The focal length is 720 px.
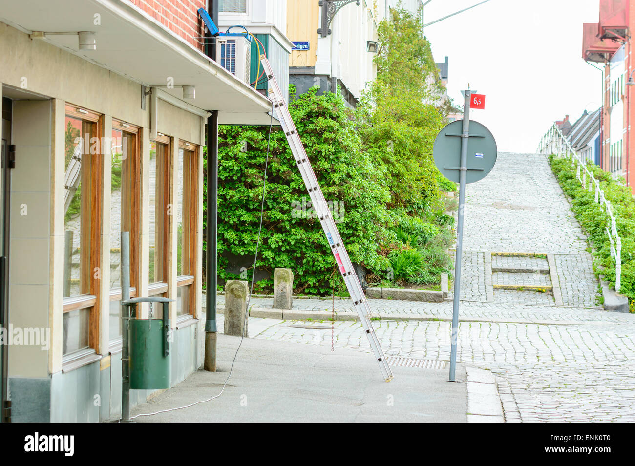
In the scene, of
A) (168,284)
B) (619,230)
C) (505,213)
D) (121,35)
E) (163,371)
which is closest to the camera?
(121,35)

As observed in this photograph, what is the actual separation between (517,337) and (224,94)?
282 inches

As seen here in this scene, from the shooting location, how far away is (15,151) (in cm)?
515

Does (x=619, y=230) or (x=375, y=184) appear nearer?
(x=375, y=184)

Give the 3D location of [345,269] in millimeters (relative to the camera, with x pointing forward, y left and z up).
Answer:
(7766, -296, -395)

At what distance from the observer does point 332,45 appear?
18516mm

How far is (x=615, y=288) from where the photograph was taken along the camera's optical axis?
55.8ft

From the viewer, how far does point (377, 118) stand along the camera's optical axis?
781 inches

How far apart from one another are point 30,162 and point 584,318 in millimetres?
12518

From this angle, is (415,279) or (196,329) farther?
(415,279)

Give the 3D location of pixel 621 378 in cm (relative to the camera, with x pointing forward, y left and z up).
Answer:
(867, -363, -174)

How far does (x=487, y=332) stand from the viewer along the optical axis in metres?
12.8

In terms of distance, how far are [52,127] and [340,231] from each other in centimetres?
1150

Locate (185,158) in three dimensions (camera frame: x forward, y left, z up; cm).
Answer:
(862, 157, 88)

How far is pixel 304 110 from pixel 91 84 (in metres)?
11.0

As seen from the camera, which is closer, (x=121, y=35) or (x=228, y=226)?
(x=121, y=35)

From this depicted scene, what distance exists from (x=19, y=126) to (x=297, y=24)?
1428 cm

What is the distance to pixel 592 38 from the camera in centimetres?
5344

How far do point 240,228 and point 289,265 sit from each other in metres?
1.42

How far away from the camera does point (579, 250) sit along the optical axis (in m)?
20.9

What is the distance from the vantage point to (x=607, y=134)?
2094 inches

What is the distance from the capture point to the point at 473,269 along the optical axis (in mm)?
19625

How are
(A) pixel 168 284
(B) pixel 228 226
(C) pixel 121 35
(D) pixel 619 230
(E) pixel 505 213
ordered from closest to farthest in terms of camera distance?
1. (C) pixel 121 35
2. (A) pixel 168 284
3. (B) pixel 228 226
4. (D) pixel 619 230
5. (E) pixel 505 213
